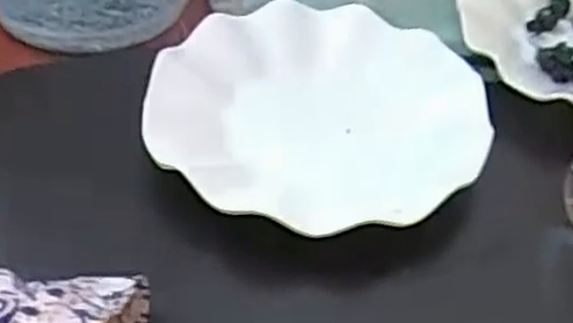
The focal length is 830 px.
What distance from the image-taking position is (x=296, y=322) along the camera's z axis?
1.532 ft

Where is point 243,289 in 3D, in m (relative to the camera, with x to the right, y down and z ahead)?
(-0.022, 0.065, 0.424)

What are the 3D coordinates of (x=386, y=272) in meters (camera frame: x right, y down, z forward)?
(0.051, 0.056, 0.423)

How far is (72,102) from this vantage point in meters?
0.48

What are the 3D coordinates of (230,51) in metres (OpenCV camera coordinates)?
(-0.035, -0.068, 0.511)

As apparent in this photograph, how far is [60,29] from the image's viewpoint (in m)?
0.90

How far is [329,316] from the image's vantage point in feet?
1.53

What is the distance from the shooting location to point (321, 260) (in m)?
0.41

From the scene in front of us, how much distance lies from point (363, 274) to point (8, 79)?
255 mm

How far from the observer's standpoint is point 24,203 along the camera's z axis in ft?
1.43

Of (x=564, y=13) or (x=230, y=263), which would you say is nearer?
(x=230, y=263)

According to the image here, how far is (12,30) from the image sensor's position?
911 millimetres

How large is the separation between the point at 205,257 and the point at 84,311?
115 mm

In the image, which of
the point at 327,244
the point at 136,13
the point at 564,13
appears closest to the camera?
the point at 327,244

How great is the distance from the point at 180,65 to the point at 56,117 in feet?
0.25

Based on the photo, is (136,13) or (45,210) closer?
(45,210)

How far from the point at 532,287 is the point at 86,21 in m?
0.61

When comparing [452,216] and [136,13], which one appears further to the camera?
[136,13]

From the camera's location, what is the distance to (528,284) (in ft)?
1.48

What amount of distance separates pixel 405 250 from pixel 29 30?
24.55 inches

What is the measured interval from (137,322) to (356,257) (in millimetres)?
110

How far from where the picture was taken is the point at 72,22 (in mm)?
906

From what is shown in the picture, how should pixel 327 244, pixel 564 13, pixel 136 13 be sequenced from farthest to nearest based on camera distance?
1. pixel 136 13
2. pixel 564 13
3. pixel 327 244
